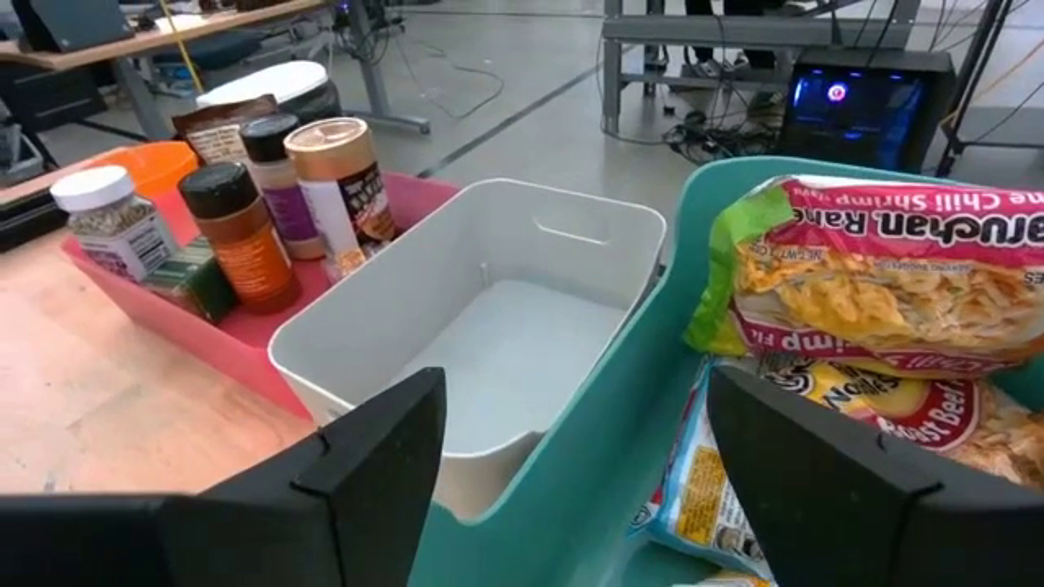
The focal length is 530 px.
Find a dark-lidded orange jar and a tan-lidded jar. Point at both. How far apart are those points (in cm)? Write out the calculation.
Dark-lidded orange jar: at (219, 193), depth ≈ 33.8 cm
Tan-lidded jar: at (328, 145), depth ≈ 35.2 cm
Difference across the image ≈ 7.4 cm
Depth difference = 35.2 − 33.8 = 1.4 cm
Total distance = √(difference across the image² + depth difference²) = √(7.4² + 1.4²) = 7.5 cm
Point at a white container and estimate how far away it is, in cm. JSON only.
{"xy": [498, 295], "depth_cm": 38.5}
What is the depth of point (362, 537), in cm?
6.7
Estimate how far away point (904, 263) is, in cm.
17.0
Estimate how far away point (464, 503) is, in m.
0.22
